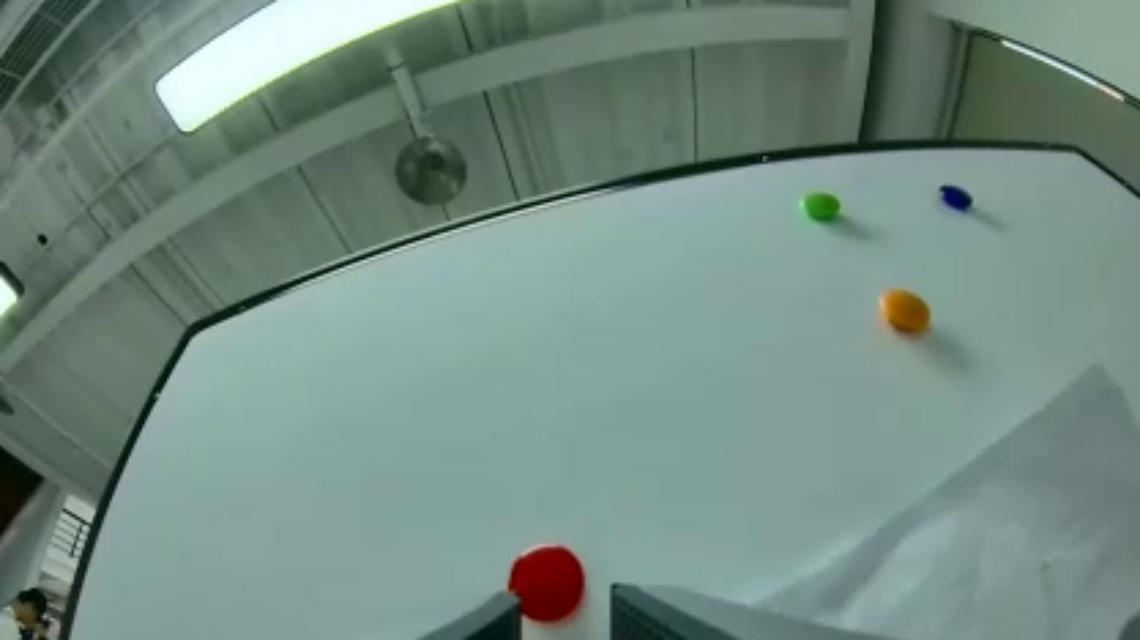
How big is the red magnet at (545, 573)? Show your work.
Actual span ≈ 2.9 cm
Edges: (545, 545), (545, 622)
Span in the image = 622 − 545 = 77 px
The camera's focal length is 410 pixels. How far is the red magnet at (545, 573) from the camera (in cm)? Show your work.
Distance from the camera = focal length × actual span ÷ span in the image = 410 × 2.9 ÷ 77 = 15.4 cm
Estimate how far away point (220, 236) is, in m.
1.336
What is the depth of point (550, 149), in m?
1.452
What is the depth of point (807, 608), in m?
0.123
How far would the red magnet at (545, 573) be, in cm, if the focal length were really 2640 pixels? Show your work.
Distance from the camera = focal length × actual span ÷ span in the image = 2640 × 2.9 ÷ 77 = 99.4 cm
